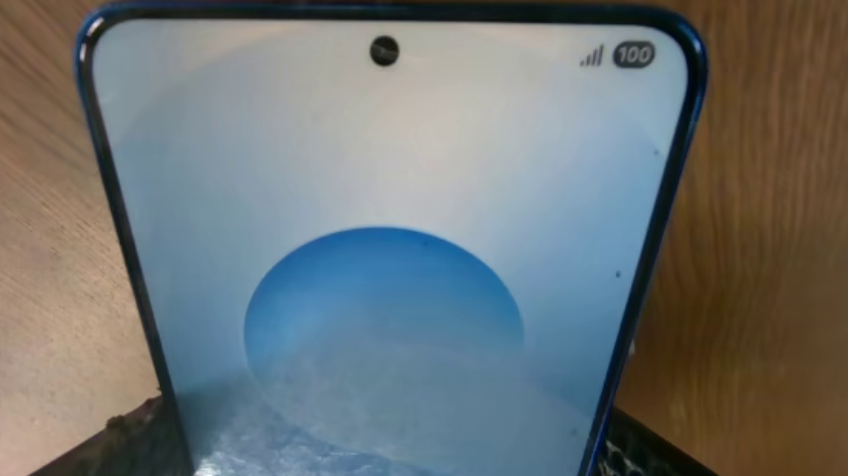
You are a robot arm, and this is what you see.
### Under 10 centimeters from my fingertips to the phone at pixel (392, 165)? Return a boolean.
true

